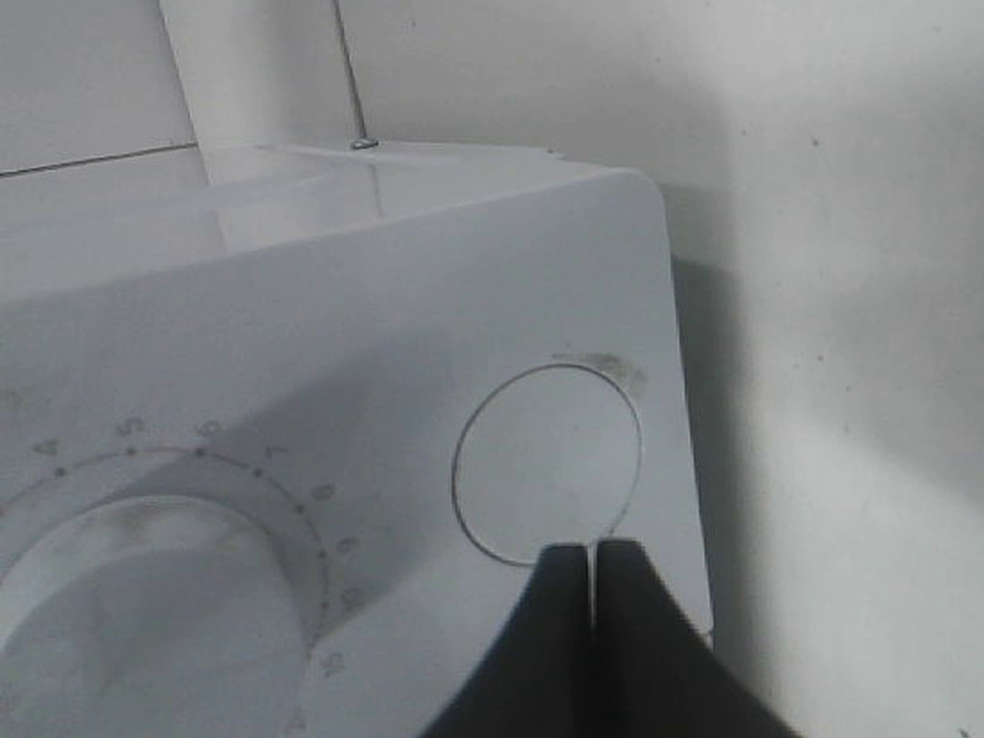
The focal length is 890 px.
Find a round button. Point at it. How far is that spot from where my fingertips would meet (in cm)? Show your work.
Where the fingertips would meet: pixel (576, 609), depth ≈ 12.0 cm
Round button: pixel (547, 459), depth ≈ 14.9 cm
Forward = object depth - fingertip depth = 14.9 - 12.0 = 2.9 cm
Right of the fingertips ≈ -0.5 cm
Down from the fingertips ≈ -1.7 cm
Straight-line distance = √(forward² + right² + down²) = √(2.9² + (-0.5)² + (-1.7)²) = 3.4 cm
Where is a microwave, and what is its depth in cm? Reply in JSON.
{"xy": [404, 373], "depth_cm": 13.4}
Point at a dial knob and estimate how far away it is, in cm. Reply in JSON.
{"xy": [126, 643], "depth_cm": 10.8}
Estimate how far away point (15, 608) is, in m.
0.105
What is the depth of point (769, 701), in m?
0.184
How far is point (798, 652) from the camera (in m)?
0.169
